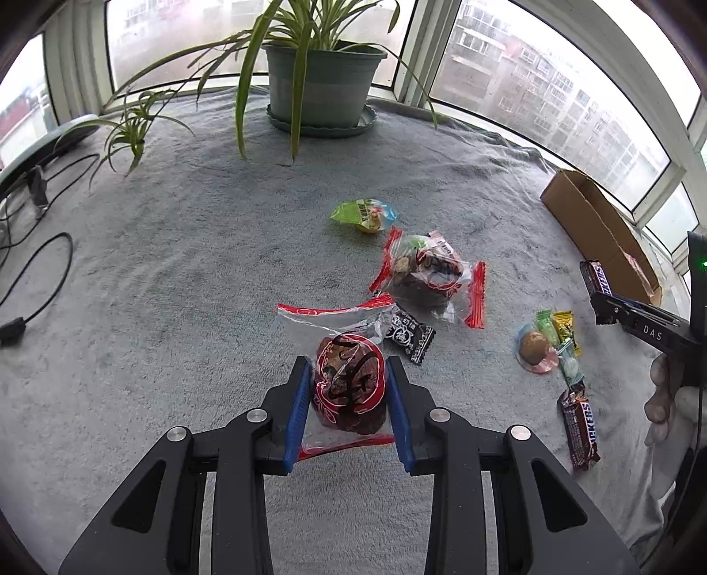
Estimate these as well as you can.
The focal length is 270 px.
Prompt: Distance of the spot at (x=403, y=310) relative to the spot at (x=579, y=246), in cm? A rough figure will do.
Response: Approx. 32 cm.

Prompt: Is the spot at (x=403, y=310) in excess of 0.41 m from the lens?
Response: No.

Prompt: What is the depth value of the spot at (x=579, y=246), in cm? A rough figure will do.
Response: Approx. 28 cm.

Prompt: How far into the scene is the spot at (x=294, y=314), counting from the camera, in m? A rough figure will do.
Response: Approx. 0.13 m.

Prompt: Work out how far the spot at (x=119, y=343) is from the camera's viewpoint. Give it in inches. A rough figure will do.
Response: Approx. 5 in.

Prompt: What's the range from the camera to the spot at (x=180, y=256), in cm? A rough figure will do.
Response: Approx. 18 cm.

